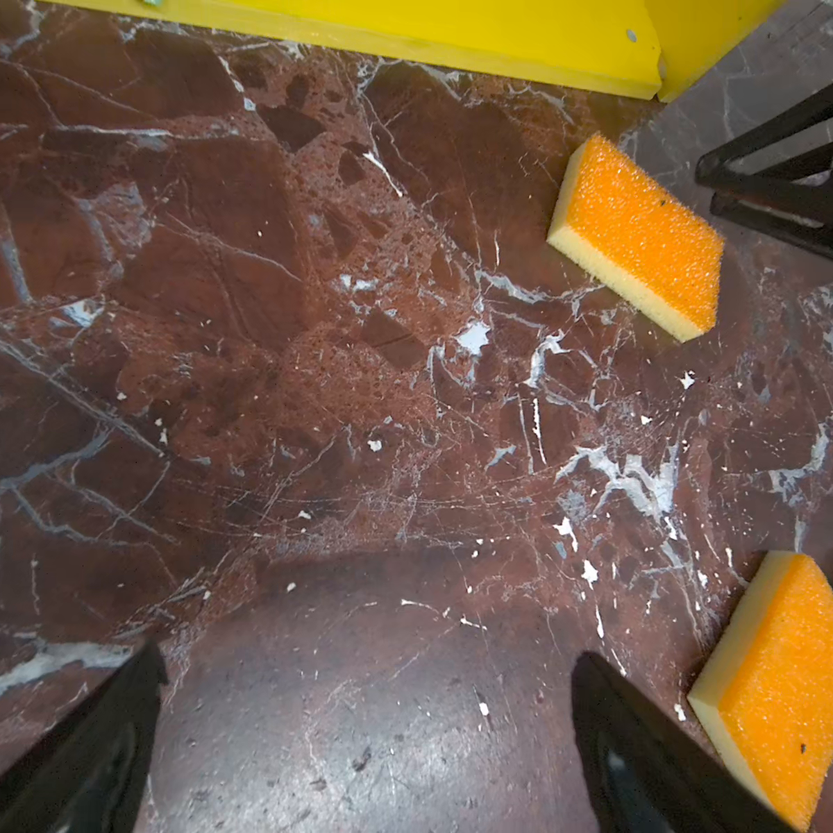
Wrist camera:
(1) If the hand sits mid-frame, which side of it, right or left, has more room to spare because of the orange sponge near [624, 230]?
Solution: left
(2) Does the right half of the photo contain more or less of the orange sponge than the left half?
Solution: more
